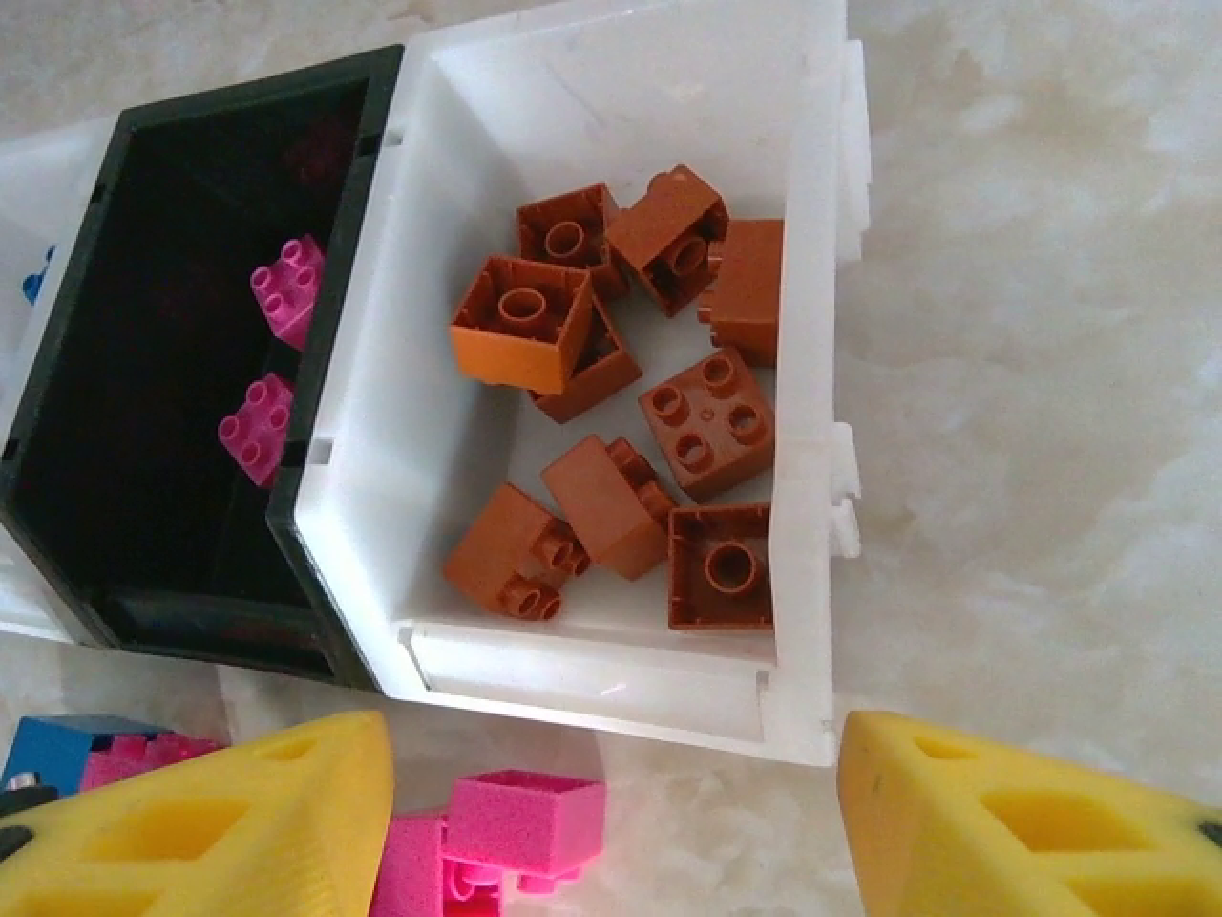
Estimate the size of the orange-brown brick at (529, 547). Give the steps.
Real span ≈ 3.1 cm
Edges: (485, 609), (553, 514)
Span in pixels = √((553 − 485)² + (609 − 514)²) = 117 px
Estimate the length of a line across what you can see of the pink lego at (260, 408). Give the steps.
Real span ≈ 3.7 cm
Edges: (241, 467), (272, 373)
Span in pixels = √((272 − 241)² + (467 − 373)²) = 99 px
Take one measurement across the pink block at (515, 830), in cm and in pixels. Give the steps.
Real span ≈ 4.2 cm
Edges: (449, 821), (602, 843)
Span in pixels = √((602 − 449)² + (843 − 821)²) = 155 px
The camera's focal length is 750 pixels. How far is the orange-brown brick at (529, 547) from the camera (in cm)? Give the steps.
Distance = focal length × real span ÷ span in pixels = 750 × 3.1 ÷ 117 = 19.9 cm
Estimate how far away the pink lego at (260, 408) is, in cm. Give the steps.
Distance = focal length × real span ÷ span in pixels = 750 × 3.7 ÷ 99 = 28.0 cm
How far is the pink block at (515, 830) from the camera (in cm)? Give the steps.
Distance = focal length × real span ÷ span in pixels = 750 × 4.2 ÷ 155 = 20.3 cm
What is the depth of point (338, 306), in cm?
19.1
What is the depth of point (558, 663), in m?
0.18
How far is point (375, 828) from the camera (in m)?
0.09
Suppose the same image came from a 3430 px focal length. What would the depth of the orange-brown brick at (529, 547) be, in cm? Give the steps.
Distance = focal length × real span ÷ span in pixels = 3430 × 3.1 ÷ 117 = 90.9 cm
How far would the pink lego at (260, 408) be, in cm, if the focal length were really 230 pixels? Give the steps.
Distance = focal length × real span ÷ span in pixels = 230 × 3.7 ÷ 99 = 8.6 cm
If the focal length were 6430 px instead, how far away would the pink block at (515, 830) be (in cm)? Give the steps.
Distance = focal length × real span ÷ span in pixels = 6430 × 4.2 ÷ 155 = 174.2 cm
